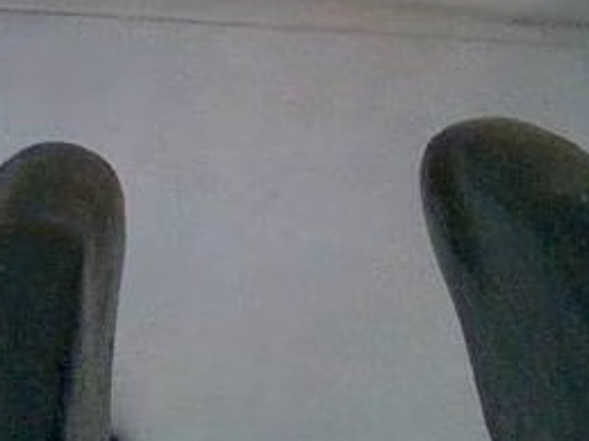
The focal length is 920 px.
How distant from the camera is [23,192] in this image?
0.079m

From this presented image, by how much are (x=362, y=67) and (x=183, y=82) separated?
12.8cm

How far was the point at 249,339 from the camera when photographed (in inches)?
25.90

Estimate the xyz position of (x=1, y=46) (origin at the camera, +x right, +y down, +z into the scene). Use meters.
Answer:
(-0.207, -0.122, 0.620)

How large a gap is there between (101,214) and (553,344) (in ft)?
0.128

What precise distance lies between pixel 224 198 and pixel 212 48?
0.106m

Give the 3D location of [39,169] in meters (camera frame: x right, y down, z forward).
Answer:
(-0.024, -0.005, 0.083)

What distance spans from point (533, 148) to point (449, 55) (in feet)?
1.964

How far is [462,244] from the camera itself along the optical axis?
97 mm

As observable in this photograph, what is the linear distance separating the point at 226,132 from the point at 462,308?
0.555 meters

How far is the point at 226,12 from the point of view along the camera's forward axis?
642mm

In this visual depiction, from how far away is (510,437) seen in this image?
0.300 feet

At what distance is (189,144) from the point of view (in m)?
0.646

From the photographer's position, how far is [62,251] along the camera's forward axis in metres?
0.071

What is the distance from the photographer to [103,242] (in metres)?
0.081

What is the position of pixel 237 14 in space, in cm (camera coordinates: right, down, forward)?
(-4.1, -14.5, 64.4)

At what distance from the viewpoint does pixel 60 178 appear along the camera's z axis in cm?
8.2
